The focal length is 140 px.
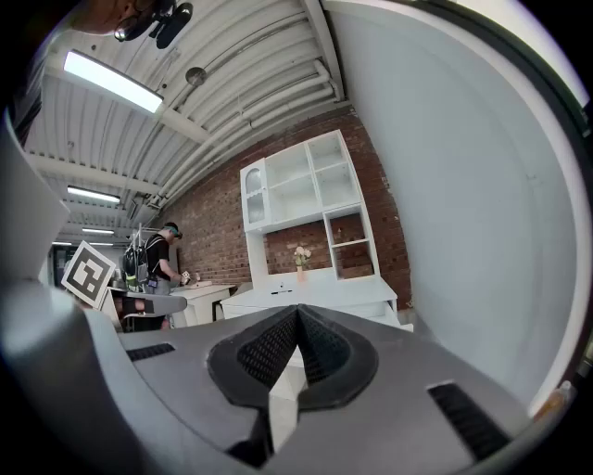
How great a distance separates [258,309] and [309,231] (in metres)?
0.836

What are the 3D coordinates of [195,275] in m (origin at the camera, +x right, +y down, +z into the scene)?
(-1.730, 0.659, 2.009)

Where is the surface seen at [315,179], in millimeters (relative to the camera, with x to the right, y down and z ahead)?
(135, -428, 1011)

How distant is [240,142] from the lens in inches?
63.34

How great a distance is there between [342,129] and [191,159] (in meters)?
2.067

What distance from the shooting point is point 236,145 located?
1.631 m

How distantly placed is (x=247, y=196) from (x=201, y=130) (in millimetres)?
1508

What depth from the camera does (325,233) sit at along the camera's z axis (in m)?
1.268

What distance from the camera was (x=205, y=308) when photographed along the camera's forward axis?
116.1 cm

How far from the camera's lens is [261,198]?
46.05 inches

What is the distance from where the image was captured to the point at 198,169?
1887mm

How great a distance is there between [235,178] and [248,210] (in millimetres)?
885

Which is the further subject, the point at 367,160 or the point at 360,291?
the point at 367,160

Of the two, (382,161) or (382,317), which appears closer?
(382,317)

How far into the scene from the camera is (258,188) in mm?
1187

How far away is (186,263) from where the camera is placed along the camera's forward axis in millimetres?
2141

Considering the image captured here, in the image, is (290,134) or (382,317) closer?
(382,317)
